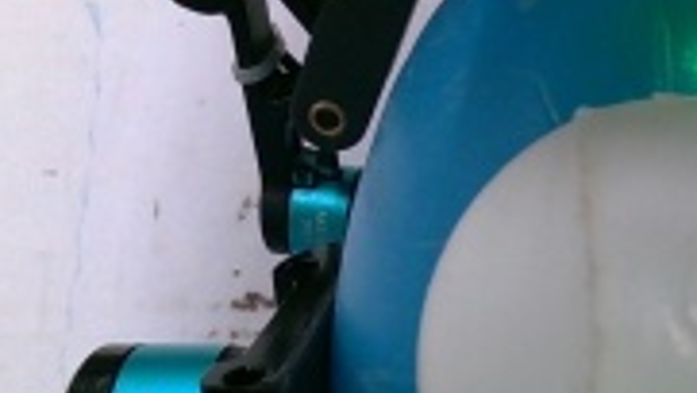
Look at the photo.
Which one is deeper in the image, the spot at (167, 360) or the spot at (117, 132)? the spot at (117, 132)
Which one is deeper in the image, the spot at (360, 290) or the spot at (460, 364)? the spot at (360, 290)
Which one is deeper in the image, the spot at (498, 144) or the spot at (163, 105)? the spot at (163, 105)
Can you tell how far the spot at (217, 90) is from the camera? 12.6 inches
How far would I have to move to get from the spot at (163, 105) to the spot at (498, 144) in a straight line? 10.0 inches
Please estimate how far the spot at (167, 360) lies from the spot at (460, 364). 1.5 inches
